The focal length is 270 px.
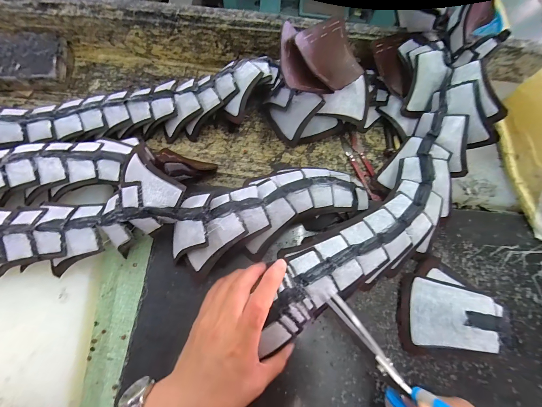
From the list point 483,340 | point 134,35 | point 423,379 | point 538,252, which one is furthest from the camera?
point 134,35

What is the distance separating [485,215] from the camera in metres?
0.33

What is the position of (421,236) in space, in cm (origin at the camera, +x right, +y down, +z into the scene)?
(16.1, 3.5, 28.5)

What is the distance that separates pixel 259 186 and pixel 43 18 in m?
0.40

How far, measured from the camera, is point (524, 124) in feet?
1.07

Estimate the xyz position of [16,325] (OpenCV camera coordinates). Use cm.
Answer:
(-26.6, 12.7, 27.8)

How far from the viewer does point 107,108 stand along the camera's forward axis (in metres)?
0.35

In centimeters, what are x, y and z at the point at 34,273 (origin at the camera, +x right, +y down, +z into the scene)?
(-25.8, 7.7, 29.2)

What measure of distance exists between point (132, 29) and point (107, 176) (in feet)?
0.75

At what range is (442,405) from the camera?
0.607 ft

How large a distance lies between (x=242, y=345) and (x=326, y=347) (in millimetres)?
109

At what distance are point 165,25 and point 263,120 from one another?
0.19 meters

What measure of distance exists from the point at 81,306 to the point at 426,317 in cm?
36.0

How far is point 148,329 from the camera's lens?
0.28 meters

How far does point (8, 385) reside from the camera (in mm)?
261

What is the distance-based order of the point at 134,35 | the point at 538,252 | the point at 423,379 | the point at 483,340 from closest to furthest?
1. the point at 483,340
2. the point at 423,379
3. the point at 538,252
4. the point at 134,35

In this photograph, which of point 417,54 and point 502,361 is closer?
point 502,361

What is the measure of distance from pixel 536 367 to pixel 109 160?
20.12 inches

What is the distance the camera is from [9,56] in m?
0.37

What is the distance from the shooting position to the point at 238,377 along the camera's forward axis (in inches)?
8.34

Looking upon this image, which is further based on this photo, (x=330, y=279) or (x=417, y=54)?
(x=417, y=54)

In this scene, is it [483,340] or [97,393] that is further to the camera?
[97,393]

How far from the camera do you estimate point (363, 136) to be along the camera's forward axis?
1.295 ft
